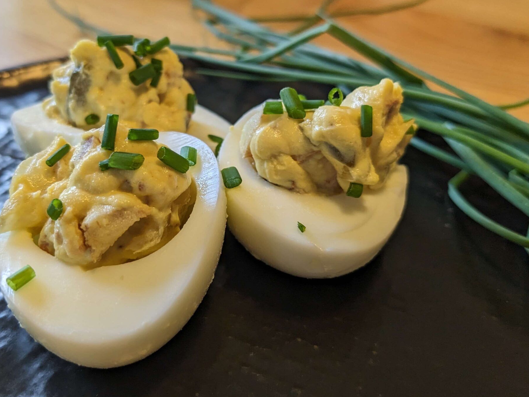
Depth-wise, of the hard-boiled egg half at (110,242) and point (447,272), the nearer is the hard-boiled egg half at (110,242).
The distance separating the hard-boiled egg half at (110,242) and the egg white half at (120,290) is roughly 0.9 cm.
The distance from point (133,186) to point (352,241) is 4.6 cm.
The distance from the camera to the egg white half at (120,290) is 9.3 cm.
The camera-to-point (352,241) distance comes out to 10.7 cm.
